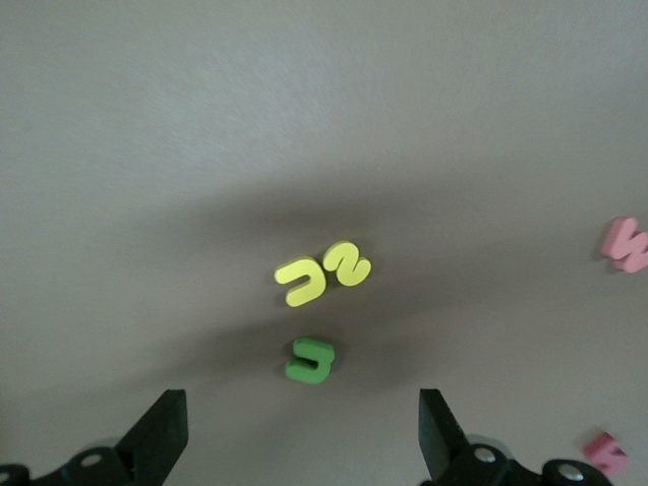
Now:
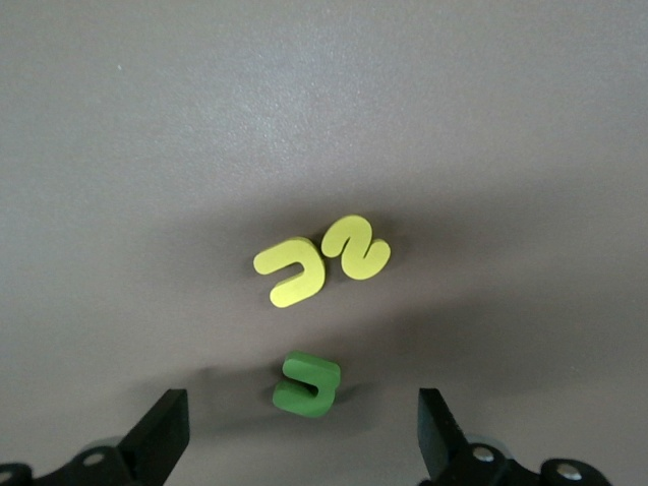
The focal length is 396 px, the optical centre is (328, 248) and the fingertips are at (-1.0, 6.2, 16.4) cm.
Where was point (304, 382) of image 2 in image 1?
[308, 358]
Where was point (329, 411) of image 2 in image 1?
[326, 377]
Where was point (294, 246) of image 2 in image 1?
[304, 264]
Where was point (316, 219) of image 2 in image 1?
[319, 241]
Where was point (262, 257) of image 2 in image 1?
[281, 272]
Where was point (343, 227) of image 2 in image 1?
[339, 250]
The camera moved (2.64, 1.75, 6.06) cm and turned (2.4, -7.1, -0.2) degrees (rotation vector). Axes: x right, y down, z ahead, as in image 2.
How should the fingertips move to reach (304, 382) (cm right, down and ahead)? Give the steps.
In image 1: (308, 358)
Lens distortion: small
With the camera's turn undone = (308, 358) rotated by (-2.4, 7.1, 0.2) degrees = (357, 376)
Disparity in x = 357 - 304 = 53 px
Pixels from centre = 357 - 328 = 29 px
Depth = (focal length · move right - pixels from centre · move ahead) / disparity = (396 · 2.64 - 29 · 6.06) / 53 = (1045.44 - 175.74) / 53 = 869.7 / 53 = 16.4 cm
Right of the camera = (x - centre x) · depth / focal length = (304 - 328) · 16.4 / 396 = -1.0 cm
Down from the camera = (y - centre y) · depth / focal length = (382 - 248) · 16.4 / 396 = 5.5 cm
From the fingertips = (right, down, depth) - fingertips = (-1.0, 5.5, 16.4) - (-1.0, 6.2, 16.4) = (0.0, -0.7, 0.0) cm
Between the fingers? yes
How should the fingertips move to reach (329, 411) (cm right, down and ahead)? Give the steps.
In image 1: (326, 377)
Lens distortion: small
With the camera's turn undone = (326, 377) rotated by (-2.4, 7.1, 0.2) degrees = (375, 397)
Disparity in x = 375 - 329 = 46 px
Pixels from centre = 375 - 328 = 47 px
Depth = (focal length · move right - pixels from centre · move ahead) / disparity = (396 · 2.64 - 47 · 6.06) / 46 = (1045.44 - 284.82) / 46 = 760.62 / 46 = 16.5 cm
Right of the camera = (x - centre x) · depth / focal length = (329 - 328) · 16.5 / 396 = 0.0 cm
Down from the camera = (y - centre y) · depth / focal length = (411 - 248) · 16.5 / 396 = 6.8 cm
From the fingertips = (right, down, depth) - fingertips = (0.0, 6.8, 16.5) - (-1.0, 6.2, 16.4) = (1.0, 0.6, 0.1) cm
Between the fingers? yes
